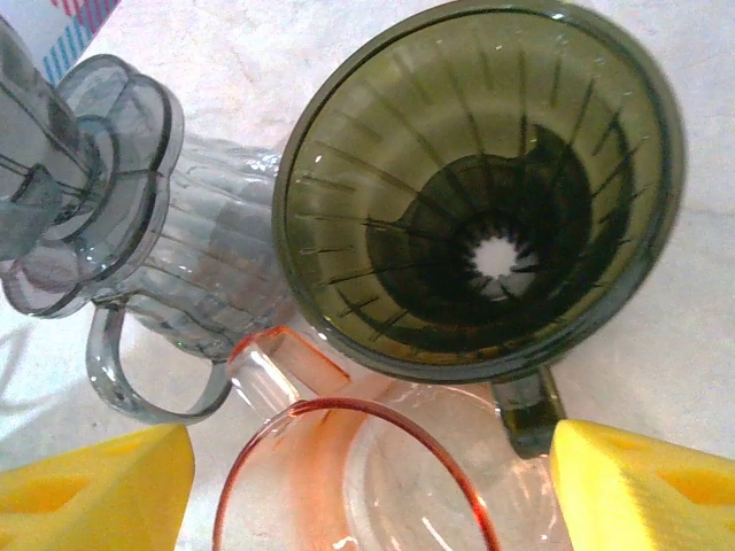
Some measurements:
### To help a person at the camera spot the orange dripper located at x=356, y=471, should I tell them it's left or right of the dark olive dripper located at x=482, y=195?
Left

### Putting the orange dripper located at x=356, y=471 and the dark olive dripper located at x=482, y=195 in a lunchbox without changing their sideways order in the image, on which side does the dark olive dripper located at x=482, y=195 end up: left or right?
Right

